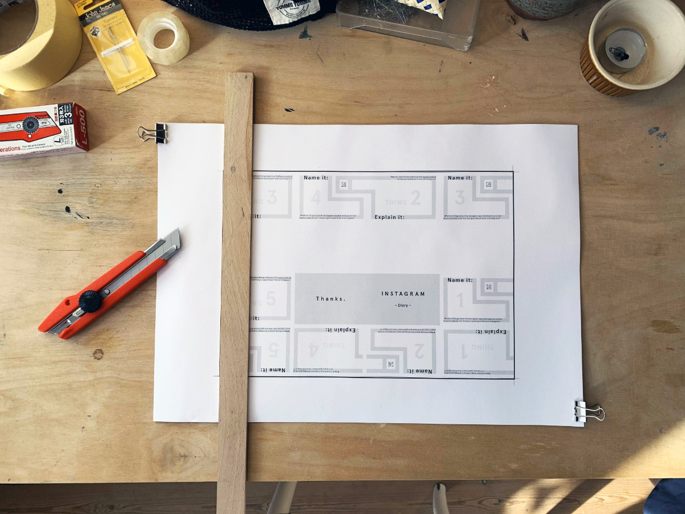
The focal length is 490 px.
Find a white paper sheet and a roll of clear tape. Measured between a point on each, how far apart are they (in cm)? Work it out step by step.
White paper sheet: pixel (383, 251), depth ~ 49.2 cm
Roll of clear tape: pixel (153, 31), depth ~ 49.6 cm
Offset in the image plane ~ 32.1 cm
Depth offset = 49.6 - 49.2 = 0.4 cm
Total distance = sqrt(offset in the image plane**2 + depth offset**2) = sqrt(32.1**2 + 0.4**2) = 32.1 cm
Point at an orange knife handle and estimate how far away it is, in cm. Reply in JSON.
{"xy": [113, 298], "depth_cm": 47.8}
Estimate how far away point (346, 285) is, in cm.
49.0
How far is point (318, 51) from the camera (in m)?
0.501
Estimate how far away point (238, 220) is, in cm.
48.3
